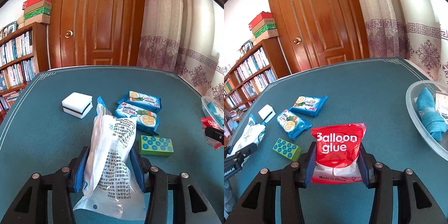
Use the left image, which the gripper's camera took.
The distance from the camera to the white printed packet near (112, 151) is 3.8 in.
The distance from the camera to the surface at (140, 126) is 7.4 in.
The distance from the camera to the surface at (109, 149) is 3.8 in.
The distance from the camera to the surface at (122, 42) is 32.9 in.
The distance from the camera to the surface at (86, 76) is 14.6 in.
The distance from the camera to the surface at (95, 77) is 14.4 in.
